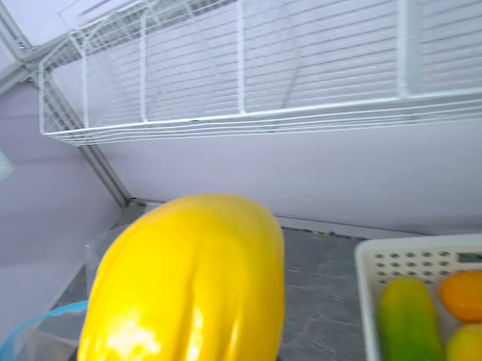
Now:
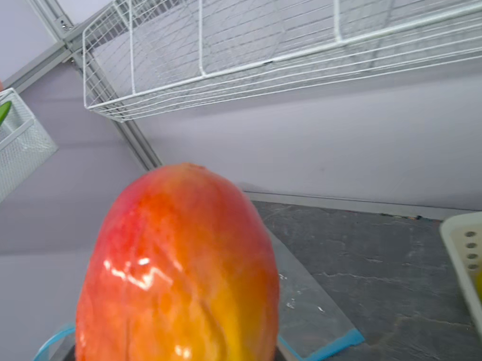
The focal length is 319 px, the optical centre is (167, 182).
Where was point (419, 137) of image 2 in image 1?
[328, 168]
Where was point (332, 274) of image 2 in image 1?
hidden
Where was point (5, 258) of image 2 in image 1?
out of view
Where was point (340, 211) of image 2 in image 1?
hidden
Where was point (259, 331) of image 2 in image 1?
moved
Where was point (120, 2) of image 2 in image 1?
[76, 36]
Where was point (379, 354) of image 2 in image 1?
[292, 350]
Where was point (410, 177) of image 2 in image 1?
[325, 200]
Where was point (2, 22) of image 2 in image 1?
out of view
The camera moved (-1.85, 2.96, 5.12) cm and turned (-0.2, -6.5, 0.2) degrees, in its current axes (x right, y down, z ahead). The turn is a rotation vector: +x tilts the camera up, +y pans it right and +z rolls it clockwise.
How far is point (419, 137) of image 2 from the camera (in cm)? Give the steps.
Match in image 1: (328, 168)
Lens distortion: small
With the camera's turn undone = (328, 168) rotated by (0.2, 6.5, -0.2) degrees = (376, 165)
Shift in x = 376 - 419 = -43 px
Pixels from centre = 376 - 167 = 209 px
Depth = (focal length · move right - pixels from centre · move ahead) / shift = (319 · (-1.85) - 209 · 5.12) / (-43) = (-590.15 - 1070.08) / (-43) = -1660.23 / (-43) = 38.6 cm
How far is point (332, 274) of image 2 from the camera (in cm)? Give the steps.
Match in image 1: hidden, so can't triangulate
Depth ≈ 41.9 cm
